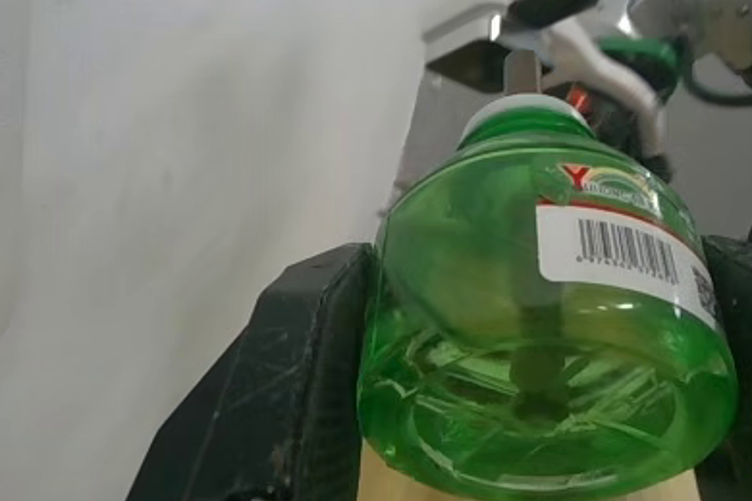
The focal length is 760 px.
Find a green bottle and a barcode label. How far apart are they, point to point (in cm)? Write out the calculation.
Green bottle: pixel (546, 363), depth ≈ 7.6 cm
Barcode label: pixel (585, 243), depth ≈ 7.9 cm
Difference across the image ≈ 1.3 cm
Depth difference = 7.9 - 7.6 = 0.3 cm
Total distance = sqrt(difference across the image^2 + depth difference^2) = sqrt(1.3^2 + 0.3^2) = 1.3 cm
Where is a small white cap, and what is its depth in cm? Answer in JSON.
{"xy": [513, 103], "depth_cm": 11.9}
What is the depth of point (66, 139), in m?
0.24
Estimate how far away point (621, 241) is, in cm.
8.1
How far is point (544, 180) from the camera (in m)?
0.09
